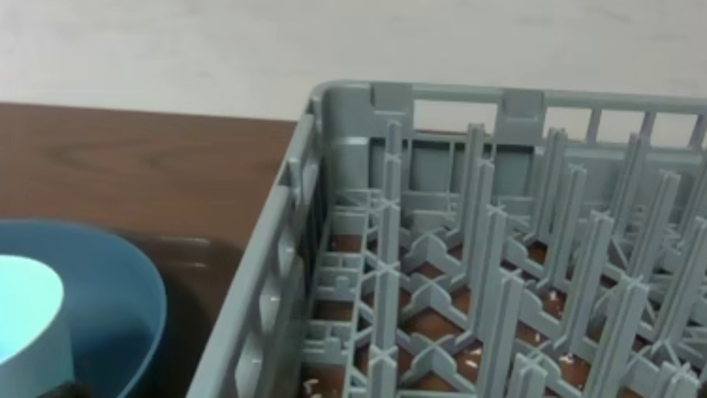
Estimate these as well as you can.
the point at (x=79, y=348) to the plate at pixel (x=121, y=297) dist = 0.034 m
the plate at pixel (x=121, y=297) camera range = 0.346 m
the point at (x=83, y=45) distance to camera = 0.615 m
